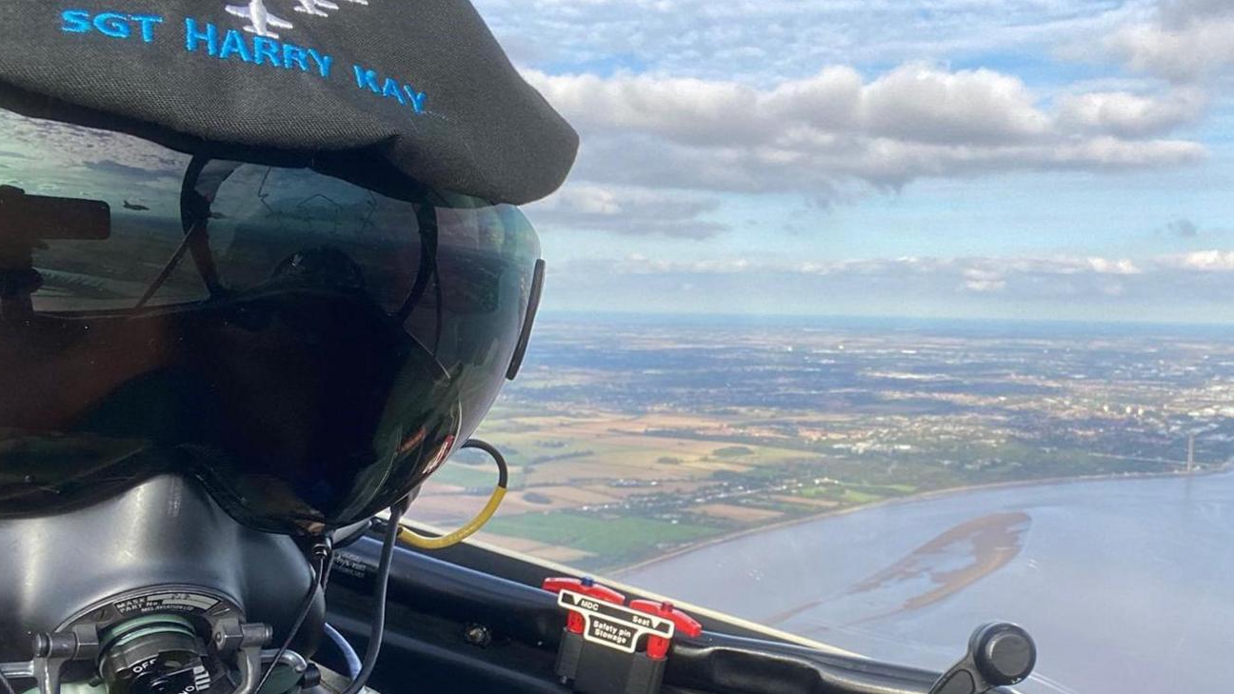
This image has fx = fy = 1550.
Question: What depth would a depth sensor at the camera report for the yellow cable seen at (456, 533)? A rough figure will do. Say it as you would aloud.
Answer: Thirty inches

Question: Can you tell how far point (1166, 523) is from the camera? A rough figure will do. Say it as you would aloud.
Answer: Thirty-five inches

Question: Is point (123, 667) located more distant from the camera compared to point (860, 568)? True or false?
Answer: False

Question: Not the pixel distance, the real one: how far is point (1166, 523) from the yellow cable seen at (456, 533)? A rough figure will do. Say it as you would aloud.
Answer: Sixteen inches

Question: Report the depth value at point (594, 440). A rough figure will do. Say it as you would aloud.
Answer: Forty-one inches

